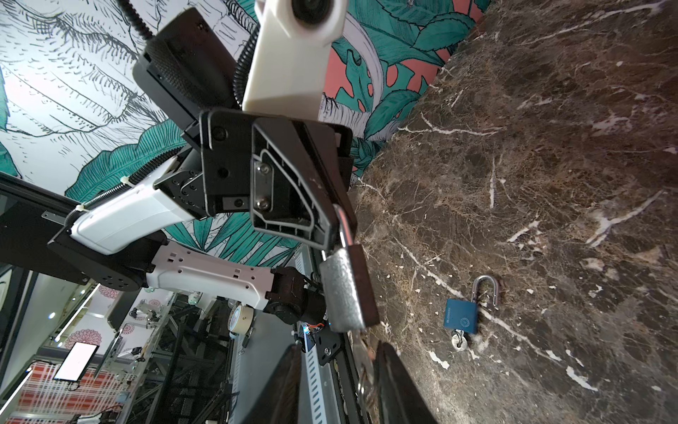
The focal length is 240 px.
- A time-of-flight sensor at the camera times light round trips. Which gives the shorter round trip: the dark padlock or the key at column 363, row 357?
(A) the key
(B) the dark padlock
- (B) the dark padlock
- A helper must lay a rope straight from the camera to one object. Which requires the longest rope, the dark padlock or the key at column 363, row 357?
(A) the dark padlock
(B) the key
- (B) the key
